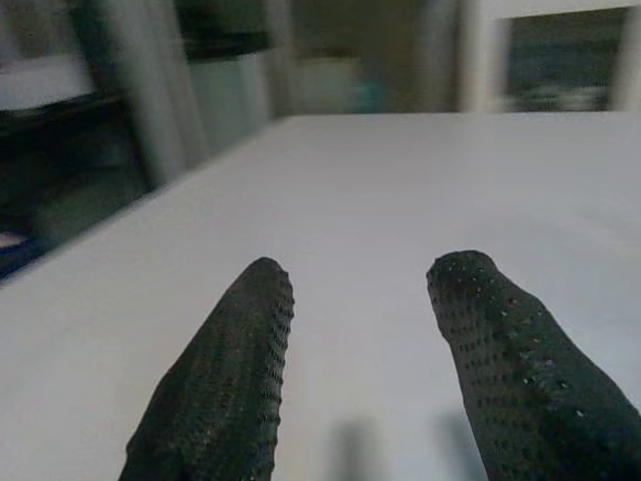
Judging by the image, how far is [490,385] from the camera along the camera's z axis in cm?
7.1

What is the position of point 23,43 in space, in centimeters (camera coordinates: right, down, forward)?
(-66.4, -44.1, 100.8)

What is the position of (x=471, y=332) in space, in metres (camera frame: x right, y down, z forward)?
(0.027, 0.017, 0.080)

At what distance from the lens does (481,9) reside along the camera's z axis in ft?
2.805

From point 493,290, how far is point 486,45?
37.06 inches

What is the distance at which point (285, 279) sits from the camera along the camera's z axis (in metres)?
0.095

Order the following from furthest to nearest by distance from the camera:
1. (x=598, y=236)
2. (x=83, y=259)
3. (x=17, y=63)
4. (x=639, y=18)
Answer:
(x=17, y=63) > (x=639, y=18) > (x=83, y=259) > (x=598, y=236)

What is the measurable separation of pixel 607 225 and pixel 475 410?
31.9 cm

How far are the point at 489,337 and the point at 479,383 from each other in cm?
1.0

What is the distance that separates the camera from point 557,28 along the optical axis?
84.5 centimetres

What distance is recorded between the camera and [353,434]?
193 millimetres

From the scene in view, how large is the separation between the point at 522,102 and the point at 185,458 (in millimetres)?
1031

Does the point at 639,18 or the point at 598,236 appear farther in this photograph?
the point at 639,18

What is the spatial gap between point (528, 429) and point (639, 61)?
1.040 meters

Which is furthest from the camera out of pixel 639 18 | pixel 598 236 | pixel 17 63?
pixel 17 63

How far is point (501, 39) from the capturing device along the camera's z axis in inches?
34.21

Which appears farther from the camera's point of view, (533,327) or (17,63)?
(17,63)

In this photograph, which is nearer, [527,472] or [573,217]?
[527,472]

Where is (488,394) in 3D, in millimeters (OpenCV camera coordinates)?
(28, 25, 72)

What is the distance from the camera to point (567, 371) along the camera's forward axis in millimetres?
60

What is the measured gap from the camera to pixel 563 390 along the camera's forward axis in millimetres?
58

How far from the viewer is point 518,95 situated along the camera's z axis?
3.051 ft

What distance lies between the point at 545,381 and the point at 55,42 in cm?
125.4
